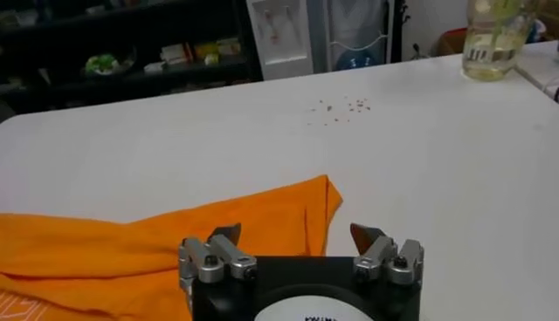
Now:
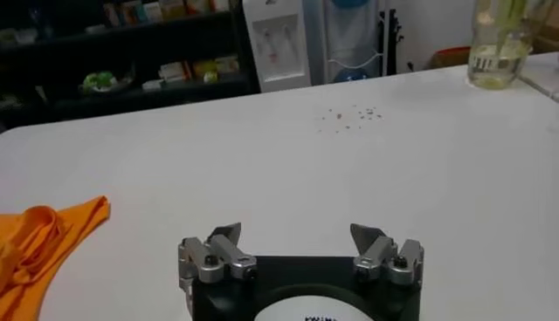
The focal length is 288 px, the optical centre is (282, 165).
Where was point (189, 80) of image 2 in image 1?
[191, 63]
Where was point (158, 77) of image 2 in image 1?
[160, 59]
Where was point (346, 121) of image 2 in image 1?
[336, 113]
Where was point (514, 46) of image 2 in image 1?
[510, 36]
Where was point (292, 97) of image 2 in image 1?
[285, 86]
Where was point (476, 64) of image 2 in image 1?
[470, 56]
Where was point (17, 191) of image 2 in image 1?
[19, 180]
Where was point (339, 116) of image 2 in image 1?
[329, 108]
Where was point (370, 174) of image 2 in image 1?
[355, 169]
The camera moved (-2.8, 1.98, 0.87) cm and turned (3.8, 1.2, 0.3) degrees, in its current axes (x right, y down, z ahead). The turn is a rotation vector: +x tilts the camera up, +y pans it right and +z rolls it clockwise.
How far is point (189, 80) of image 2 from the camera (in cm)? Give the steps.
Match in image 1: (191, 63)
Lens distortion: small
Corrected for the turn = (191, 63) rotated by (-3.8, -1.2, -0.3) degrees = (186, 84)
Parallax in y = 84 − 80 = 4 px, too small to triangulate
Depth ≈ 187.7 cm
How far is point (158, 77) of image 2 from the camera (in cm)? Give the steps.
Match in image 1: (160, 59)
Lens distortion: small
Corrected for the turn = (160, 59) rotated by (-3.8, -1.2, -0.3) degrees = (155, 80)
Parallax in x = 155 − 158 = -3 px, too small to triangulate
Depth ≈ 202.3 cm
